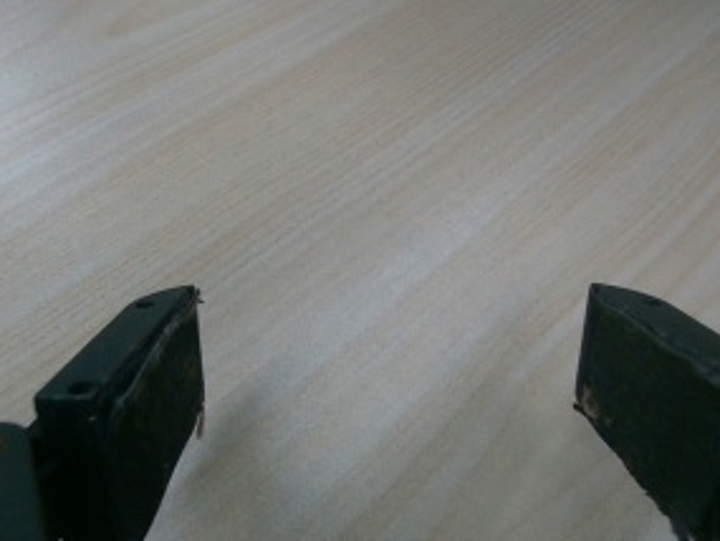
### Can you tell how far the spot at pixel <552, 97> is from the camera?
Approx. 16.8 cm

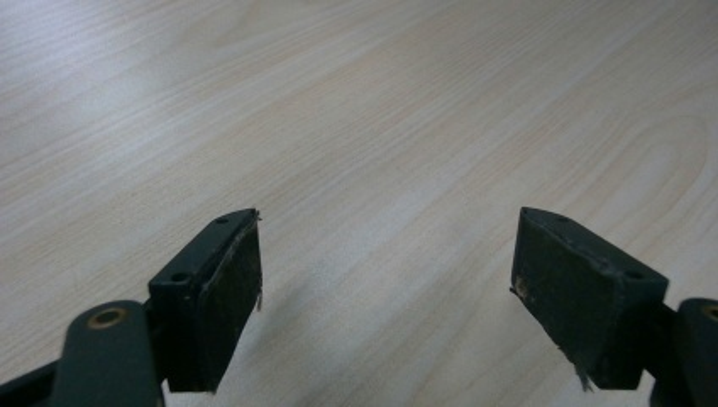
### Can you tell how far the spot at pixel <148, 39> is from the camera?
Approx. 18.4 cm

